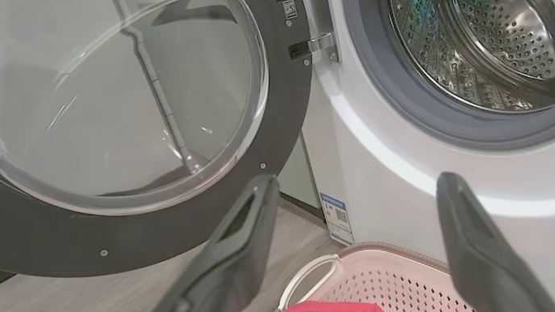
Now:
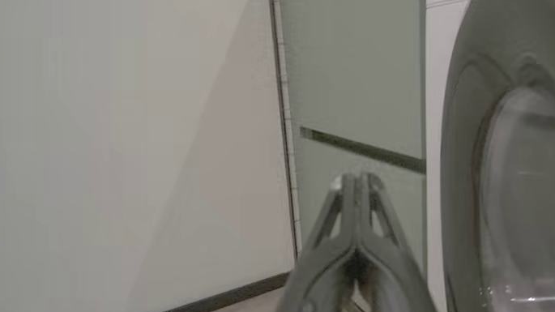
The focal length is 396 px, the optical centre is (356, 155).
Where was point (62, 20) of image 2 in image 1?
out of view
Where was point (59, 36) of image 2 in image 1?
out of view
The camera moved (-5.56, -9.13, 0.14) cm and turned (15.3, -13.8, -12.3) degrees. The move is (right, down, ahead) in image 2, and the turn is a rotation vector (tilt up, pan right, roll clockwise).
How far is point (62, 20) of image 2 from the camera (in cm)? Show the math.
In image 1: out of view, so can't triangulate
Depth ≈ 85.1 cm
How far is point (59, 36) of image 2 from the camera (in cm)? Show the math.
In image 1: out of view, so can't triangulate
Depth ≈ 85.3 cm
